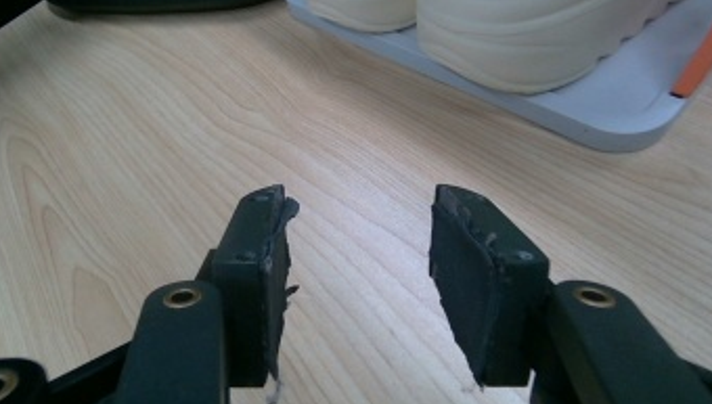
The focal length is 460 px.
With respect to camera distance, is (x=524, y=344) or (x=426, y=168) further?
(x=426, y=168)

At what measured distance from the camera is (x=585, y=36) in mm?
191

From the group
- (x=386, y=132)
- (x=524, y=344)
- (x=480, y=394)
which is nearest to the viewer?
(x=524, y=344)

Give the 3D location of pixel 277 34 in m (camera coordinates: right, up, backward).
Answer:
(-0.053, 0.112, -0.300)

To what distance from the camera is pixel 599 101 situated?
0.667 ft

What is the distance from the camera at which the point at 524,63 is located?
0.195 metres

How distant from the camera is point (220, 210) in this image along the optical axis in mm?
229

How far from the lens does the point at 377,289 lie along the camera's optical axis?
0.189 meters

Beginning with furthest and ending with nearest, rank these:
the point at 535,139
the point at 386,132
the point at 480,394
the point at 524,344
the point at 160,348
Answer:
the point at 386,132
the point at 535,139
the point at 480,394
the point at 524,344
the point at 160,348

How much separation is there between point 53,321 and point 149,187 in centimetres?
8.3

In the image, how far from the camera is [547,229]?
0.620ft

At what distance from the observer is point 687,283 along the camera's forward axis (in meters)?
0.168

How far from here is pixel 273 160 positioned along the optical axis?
240mm

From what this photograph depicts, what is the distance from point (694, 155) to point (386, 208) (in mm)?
126

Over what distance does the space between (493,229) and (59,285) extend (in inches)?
9.04

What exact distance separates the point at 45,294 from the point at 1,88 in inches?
8.76

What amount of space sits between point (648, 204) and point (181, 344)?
18.8 cm

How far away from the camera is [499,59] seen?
0.638 ft

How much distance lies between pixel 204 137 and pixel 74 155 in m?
0.093

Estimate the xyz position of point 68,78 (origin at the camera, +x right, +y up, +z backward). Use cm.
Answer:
(-22.0, 9.5, -32.9)

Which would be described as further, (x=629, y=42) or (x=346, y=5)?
(x=346, y=5)

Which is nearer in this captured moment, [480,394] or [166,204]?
[480,394]

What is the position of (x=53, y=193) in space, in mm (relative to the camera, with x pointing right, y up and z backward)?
(-186, 5, -264)
